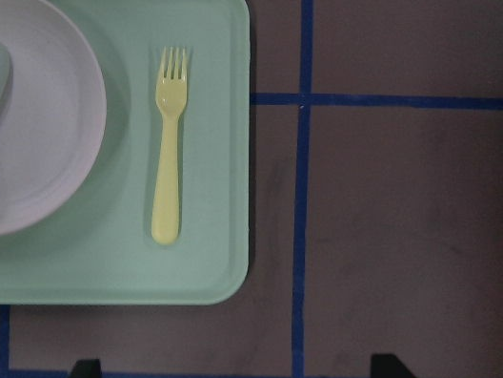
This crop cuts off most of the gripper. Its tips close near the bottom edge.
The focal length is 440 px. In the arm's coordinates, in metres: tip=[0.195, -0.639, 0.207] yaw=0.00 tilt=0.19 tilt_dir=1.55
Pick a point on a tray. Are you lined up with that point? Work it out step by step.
Tray: pixel (93, 254)
Going straight down, the gripper lands at: (217, 301)
Error right in the image ≈ -0.100 m
Error up in the image ≈ 0.039 m
Image right, in the arm's axes = (cos(yaw), sin(yaw)) = (cos(0.00), sin(0.00)) = (1.000, 0.000)
Image up, in the arm's axes = (-sin(yaw), cos(yaw)) = (0.000, 1.000)
Move = error right × image right + error up × image up = -0.100 × (1.000, 0.000) + 0.039 × (0.000, 1.000) = (-0.100, 0.039) m
Target = tip + move = (0.195, -0.639) + (-0.100, 0.039) = (0.095, -0.600) m
Length of the move = √((-0.100)² + 0.039²) = 0.107 m
Lined up (within 0.02 m)? 0.107 ≥ 0.02, so no
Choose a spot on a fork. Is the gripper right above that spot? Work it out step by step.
Fork: pixel (171, 84)
Going straight down, the gripper lands at: (217, 301)
Error right in the image ≈ -0.032 m
Error up in the image ≈ 0.176 m
Image right, in the arm's axes = (cos(yaw), sin(yaw)) = (cos(0.00), sin(0.00)) = (1.000, 0.000)
Image up, in the arm's axes = (-sin(yaw), cos(yaw)) = (0.000, 1.000)
Move = error right × image right + error up × image up = -0.032 × (1.000, 0.000) + 0.176 × (0.000, 1.000) = (-0.032, 0.176) m
Target = tip + move = (0.195, -0.639) + (-0.032, 0.176) = (0.163, -0.463) m
Length of the move = √((-0.032)² + 0.176²) = 0.179 m
Lined up (within 0.02 m)? 0.179 ≥ 0.02, so no
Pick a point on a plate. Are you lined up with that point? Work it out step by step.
Plate: pixel (50, 125)
Going straight down, the gripper lands at: (217, 301)
Error right in the image ≈ -0.132 m
Error up in the image ≈ 0.145 m
Image right, in the arm's axes = (cos(yaw), sin(yaw)) = (cos(0.00), sin(0.00)) = (1.000, 0.000)
Image up, in the arm's axes = (-sin(yaw), cos(yaw)) = (0.000, 1.000)
Move = error right × image right + error up × image up = -0.132 × (1.000, 0.000) + 0.145 × (0.000, 1.000) = (-0.132, 0.145) m
Target = tip + move = (0.195, -0.639) + (-0.132, 0.145) = (0.063, -0.494) m
Length of the move = √((-0.132)² + 0.145²) = 0.196 m
Lined up (within 0.02 m)? 0.196 ≥ 0.02, so no
